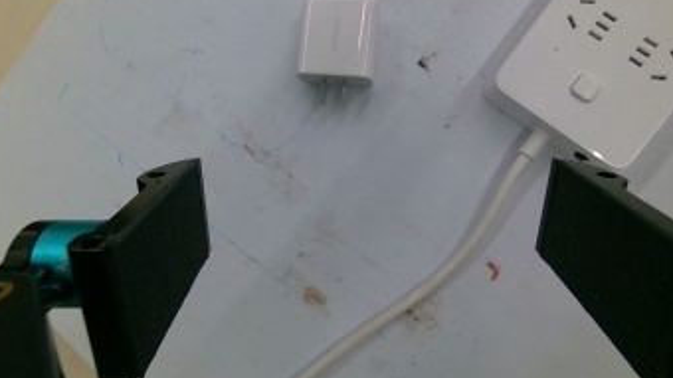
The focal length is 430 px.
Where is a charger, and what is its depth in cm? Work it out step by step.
Location: (335, 58)
Edge pixels: (299, 48), (373, 48)
Size in pixels = 373 - 299 = 74 px
True size: about 4.4 cm
Distance from the camera = focal length * true size / size in pixels = 430 * 4.4 / 74 = 25.6 cm
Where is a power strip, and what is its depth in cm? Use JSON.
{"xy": [644, 14], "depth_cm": 23.1}
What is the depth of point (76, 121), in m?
0.306
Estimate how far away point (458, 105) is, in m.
0.269
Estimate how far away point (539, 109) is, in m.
0.235
